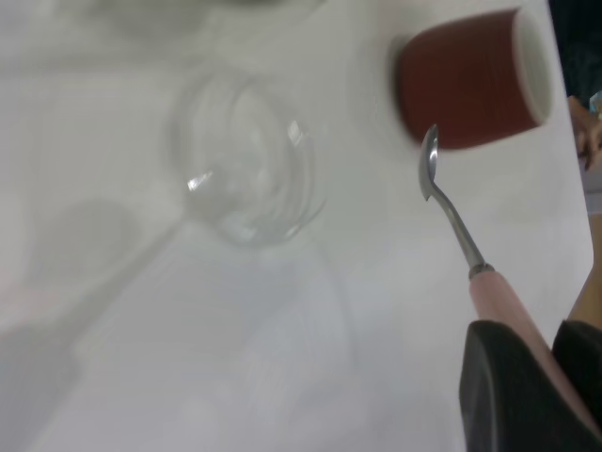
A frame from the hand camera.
The camera's distance to the red cup comes out to 376 millimeters.
The width of the red cup is 112 millimeters.
